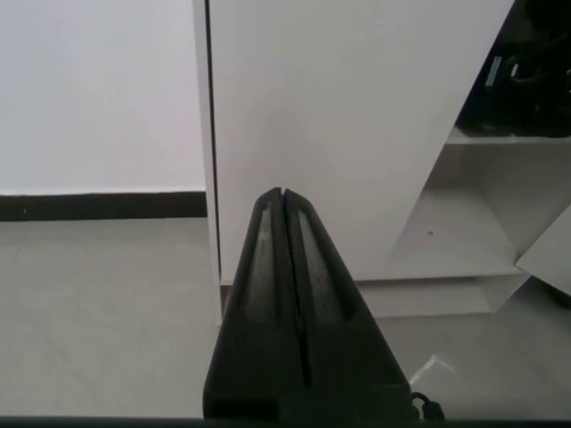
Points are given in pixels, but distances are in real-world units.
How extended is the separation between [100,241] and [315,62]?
21.70 inches

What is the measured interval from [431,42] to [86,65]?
457 millimetres

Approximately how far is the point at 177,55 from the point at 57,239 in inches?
16.08

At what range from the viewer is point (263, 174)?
15.12 inches

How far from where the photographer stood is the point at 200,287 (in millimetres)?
654

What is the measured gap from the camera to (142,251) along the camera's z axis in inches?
26.83

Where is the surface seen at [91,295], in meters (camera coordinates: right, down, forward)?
(-0.327, 0.137, 0.624)

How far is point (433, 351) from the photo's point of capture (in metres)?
0.642

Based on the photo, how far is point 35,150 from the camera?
0.606 m

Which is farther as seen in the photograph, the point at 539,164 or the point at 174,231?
the point at 174,231

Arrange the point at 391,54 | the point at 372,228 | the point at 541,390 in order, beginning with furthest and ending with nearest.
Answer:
the point at 541,390 > the point at 372,228 > the point at 391,54

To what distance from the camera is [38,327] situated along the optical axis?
0.582 metres

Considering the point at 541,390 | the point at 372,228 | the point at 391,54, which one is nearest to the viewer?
the point at 391,54

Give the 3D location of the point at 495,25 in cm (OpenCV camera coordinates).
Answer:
(16.0, -14.5, 31.2)

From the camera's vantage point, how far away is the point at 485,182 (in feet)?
2.210

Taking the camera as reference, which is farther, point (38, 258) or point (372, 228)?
point (38, 258)

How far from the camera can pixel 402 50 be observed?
1.032 ft

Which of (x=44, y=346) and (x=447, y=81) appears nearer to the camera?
(x=447, y=81)

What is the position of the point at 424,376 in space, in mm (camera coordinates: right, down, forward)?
(212, 251, 615)

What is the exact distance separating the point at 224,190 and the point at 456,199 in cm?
44.2

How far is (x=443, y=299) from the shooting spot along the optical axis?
0.689m

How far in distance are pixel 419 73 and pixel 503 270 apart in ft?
1.272

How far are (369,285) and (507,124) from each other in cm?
33.6
